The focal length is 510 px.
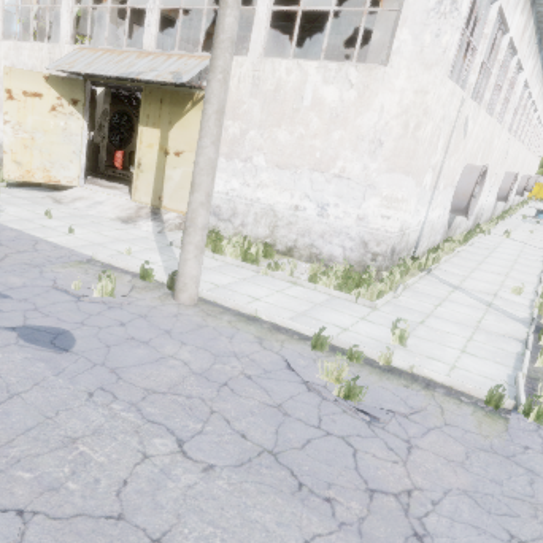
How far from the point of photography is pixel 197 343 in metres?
8.22

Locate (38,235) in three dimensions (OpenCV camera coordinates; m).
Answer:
(-6.23, -0.94, 12.85)

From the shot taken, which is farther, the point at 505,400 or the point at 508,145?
the point at 508,145

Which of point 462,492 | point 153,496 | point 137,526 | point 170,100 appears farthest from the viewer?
point 170,100

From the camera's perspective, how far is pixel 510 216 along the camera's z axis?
151 ft

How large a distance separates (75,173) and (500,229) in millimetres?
27014

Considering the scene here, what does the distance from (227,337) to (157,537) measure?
4821mm

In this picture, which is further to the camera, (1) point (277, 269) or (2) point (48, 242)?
(1) point (277, 269)

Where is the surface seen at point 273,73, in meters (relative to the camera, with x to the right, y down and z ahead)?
(-0.09, -5.59, 15.46)

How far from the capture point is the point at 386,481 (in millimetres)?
5695

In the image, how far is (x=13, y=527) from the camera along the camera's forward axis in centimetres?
371

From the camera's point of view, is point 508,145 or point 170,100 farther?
point 508,145

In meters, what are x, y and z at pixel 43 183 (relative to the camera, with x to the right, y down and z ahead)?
(-9.57, -3.65, 20.35)

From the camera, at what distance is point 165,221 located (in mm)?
16781

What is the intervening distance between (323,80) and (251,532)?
1295 centimetres

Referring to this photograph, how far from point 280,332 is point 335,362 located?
1819 millimetres

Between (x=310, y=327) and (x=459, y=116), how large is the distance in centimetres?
1099

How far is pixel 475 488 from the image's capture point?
599 centimetres

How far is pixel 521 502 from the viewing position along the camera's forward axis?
593cm

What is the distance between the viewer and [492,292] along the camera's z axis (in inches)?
634

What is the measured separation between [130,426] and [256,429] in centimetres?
154

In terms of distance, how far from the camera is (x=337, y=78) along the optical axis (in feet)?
48.3

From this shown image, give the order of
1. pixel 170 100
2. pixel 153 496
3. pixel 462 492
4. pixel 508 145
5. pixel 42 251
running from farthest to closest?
pixel 508 145, pixel 170 100, pixel 42 251, pixel 462 492, pixel 153 496
